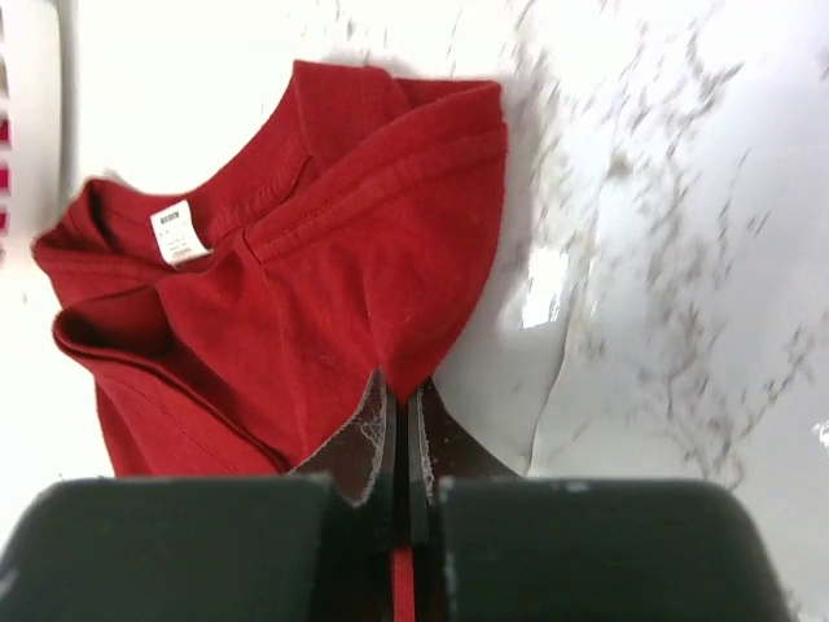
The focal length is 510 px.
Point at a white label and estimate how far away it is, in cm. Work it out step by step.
Pixel: (179, 245)
Opposite edges: (164, 208), (188, 259)
Span in pixels = sqrt((188 - 164)**2 + (259 - 208)**2) = 56 px
Actual span ~ 2.1 cm
Depth = focal length * actual span / span in pixels = 510 * 2.1 / 56 = 19.1 cm
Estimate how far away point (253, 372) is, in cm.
18.3
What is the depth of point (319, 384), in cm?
16.2
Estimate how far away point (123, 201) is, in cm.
22.1
